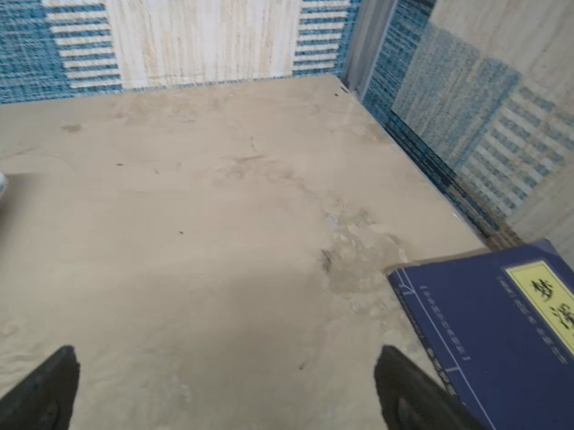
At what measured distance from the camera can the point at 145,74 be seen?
38.1cm

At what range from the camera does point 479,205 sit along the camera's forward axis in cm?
35.9

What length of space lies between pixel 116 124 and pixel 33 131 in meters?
0.095

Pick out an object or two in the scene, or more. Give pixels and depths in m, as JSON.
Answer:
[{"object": "book", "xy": [530, 347], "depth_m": 0.246}]

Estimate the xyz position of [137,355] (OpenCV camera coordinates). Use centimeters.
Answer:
(-10.1, 8.8, 19.5)

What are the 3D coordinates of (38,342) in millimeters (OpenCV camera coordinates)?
(-170, 82, 184)

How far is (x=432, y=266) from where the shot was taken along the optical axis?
10.76 inches

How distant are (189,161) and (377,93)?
0.295m

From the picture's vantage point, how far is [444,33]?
35.4 cm

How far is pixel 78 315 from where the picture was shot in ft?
0.655

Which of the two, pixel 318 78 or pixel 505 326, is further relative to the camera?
pixel 318 78

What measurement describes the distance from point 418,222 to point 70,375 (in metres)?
0.294

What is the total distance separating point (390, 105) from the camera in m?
0.444

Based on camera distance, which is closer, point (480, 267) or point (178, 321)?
point (178, 321)

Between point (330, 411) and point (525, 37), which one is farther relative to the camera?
point (525, 37)

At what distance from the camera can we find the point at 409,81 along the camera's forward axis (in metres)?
0.407

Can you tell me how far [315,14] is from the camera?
41.3 cm

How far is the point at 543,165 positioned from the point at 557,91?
5.5cm
